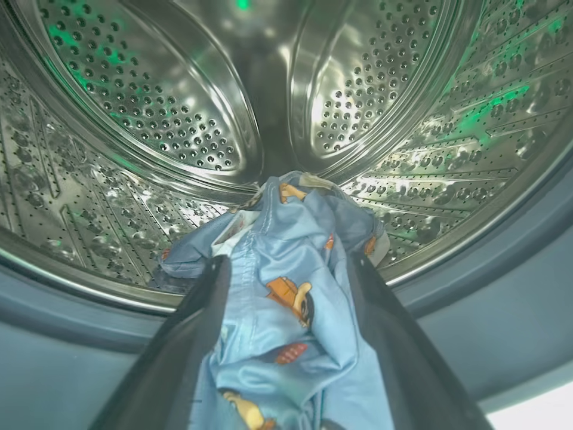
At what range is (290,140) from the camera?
1.279ft

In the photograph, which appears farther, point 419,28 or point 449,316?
point 419,28

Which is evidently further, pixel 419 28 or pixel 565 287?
pixel 419 28

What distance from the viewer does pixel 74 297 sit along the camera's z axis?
0.17 metres

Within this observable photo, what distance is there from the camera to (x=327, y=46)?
32.3 centimetres

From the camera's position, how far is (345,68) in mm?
346

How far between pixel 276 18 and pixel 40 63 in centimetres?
24.7

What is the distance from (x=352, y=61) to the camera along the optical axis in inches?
13.46

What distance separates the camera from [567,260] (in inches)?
4.84

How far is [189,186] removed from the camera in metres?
0.39

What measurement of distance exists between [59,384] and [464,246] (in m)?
0.22

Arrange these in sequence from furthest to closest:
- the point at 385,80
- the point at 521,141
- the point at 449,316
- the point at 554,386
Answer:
the point at 385,80
the point at 521,141
the point at 449,316
the point at 554,386

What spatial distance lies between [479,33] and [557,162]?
22.9 cm

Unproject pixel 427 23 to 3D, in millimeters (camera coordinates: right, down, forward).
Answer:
(158, -215, 312)

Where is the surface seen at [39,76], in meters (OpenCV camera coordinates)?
(-0.257, -0.144, 0.296)

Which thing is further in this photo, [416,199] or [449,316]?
[416,199]

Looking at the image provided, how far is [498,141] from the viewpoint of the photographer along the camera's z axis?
0.27 m

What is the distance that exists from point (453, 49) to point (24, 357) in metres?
0.43

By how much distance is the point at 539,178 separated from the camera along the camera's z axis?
0.14 m

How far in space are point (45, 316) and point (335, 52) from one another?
349 mm

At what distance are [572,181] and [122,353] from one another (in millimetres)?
243

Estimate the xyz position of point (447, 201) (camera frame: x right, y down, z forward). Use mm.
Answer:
(168, -14, 300)

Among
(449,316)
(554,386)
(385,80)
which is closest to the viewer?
(554,386)
